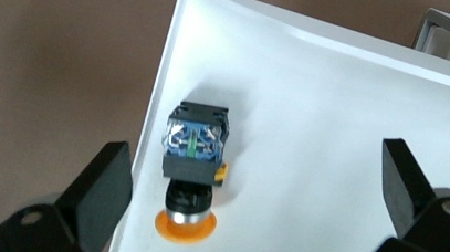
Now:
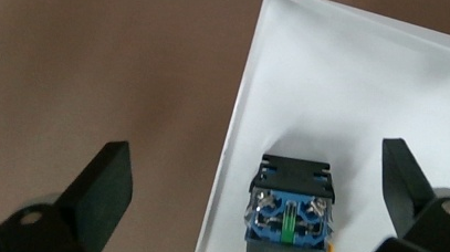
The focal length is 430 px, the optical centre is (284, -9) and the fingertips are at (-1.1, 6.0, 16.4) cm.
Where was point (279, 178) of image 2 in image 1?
[188, 114]
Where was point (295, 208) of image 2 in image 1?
[196, 133]
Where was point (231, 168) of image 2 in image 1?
[159, 111]
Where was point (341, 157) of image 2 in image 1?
[236, 104]
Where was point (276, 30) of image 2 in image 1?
[192, 16]
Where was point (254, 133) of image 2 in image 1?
[175, 85]
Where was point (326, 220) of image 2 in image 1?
[217, 142]
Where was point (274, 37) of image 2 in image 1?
[190, 21]
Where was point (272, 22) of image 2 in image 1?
[188, 9]
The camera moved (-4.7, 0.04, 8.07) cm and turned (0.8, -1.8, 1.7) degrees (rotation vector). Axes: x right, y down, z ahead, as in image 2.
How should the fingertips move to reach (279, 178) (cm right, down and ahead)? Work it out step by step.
In image 1: (188, 114)
Lens distortion: small
With the camera's turn undone = (188, 114) rotated by (-0.8, 1.8, -1.7) degrees = (205, 122)
Disparity in x = 205 - 279 = -74 px
Pixels from centre = 205 - 284 = -79 px
Depth = (focal length × move right - pixels from centre × move ahead) / disparity = (430 × (-4.7) - (-79) × 8.07) / (-74) = (-2021 - (-637.53)) / (-74) = -1383.47 / (-74) = 18.7 cm
Right of the camera = (x - centre x) × depth / focal length = (279 - 284) × 18.7 / 430 = -0.2 cm
Down from the camera = (y - centre y) × depth / focal length = (178 - (-9)) × 18.7 / 430 = 8.1 cm
From the fingertips = (right, down, depth) - fingertips = (-0.2, 8.1, 18.7) - (-1.1, 6.0, 16.4) = (0.9, 2.1, 2.3) cm
Between the fingers? no
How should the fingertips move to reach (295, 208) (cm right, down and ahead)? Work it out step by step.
In image 1: (196, 133)
Lens distortion: small
With the camera's turn undone = (196, 133) rotated by (-0.8, 1.8, -1.7) degrees = (214, 141)
Disparity in x = 214 - 295 = -81 px
Pixels from centre = 214 - 284 = -70 px
Depth = (focal length × move right - pixels from centre × move ahead) / disparity = (430 × (-4.7) - (-70) × 8.07) / (-81) = (-2021 - (-564.9)) / (-81) = -1456.1 / (-81) = 18.0 cm
Right of the camera = (x - centre x) × depth / focal length = (295 - 284) × 18.0 / 430 = 0.5 cm
Down from the camera = (y - centre y) × depth / focal length = (208 - (-9)) × 18.0 / 430 = 9.1 cm
From the fingertips = (right, down, depth) - fingertips = (0.5, 9.1, 18.0) - (-1.1, 6.0, 16.4) = (1.6, 3.1, 1.6) cm
Between the fingers? no
